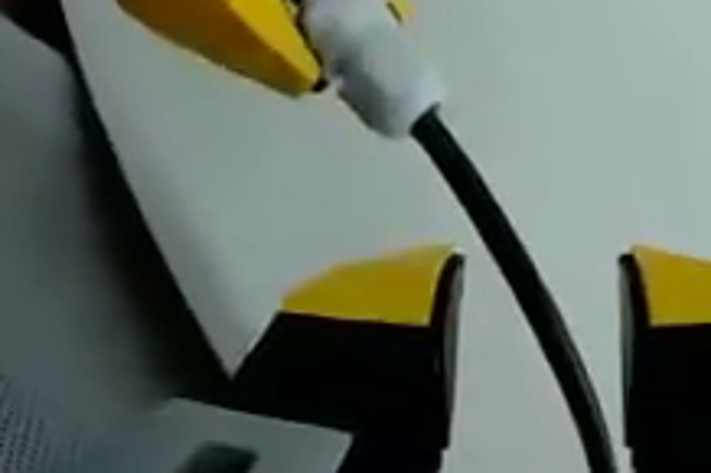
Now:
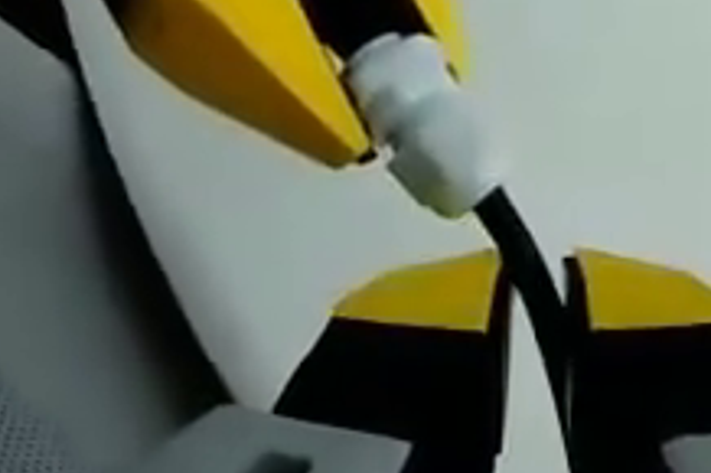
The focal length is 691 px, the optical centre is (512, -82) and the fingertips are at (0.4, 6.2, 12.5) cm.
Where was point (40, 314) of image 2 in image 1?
[42, 289]
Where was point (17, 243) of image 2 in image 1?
[18, 225]
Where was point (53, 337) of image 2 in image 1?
[54, 310]
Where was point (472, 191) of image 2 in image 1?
[409, 111]
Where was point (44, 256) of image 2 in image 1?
[41, 235]
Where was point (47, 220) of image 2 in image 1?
[45, 201]
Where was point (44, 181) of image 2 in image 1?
[41, 165]
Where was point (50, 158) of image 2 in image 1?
[48, 143]
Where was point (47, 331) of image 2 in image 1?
[48, 304]
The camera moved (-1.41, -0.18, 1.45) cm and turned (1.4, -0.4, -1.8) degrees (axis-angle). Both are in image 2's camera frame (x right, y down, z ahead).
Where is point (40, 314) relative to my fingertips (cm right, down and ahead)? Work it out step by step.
Same point in image 1: (42, 289)
Lens distortion: too large to triangulate
Depth by eye ≈ 18.7 cm
Right of the camera ≈ -18.3 cm
Down from the camera ≈ 15.3 cm
Offset = (right, down, depth) - fingertips = (-18.3, 15.3, 18.7) - (0.4, 6.2, 12.5) = (-18.7, 9.1, 6.2) cm
Between the fingers? no
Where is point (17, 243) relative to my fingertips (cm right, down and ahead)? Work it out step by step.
Same point in image 1: (18, 225)
Lens distortion: too large to triangulate
Depth by eye ≈ 20.2 cm
Right of the camera ≈ -20.0 cm
Down from the camera ≈ 13.1 cm
Offset = (right, down, depth) - fingertips = (-20.0, 13.1, 20.2) - (0.4, 6.2, 12.5) = (-20.4, 6.9, 7.7) cm
Between the fingers? no
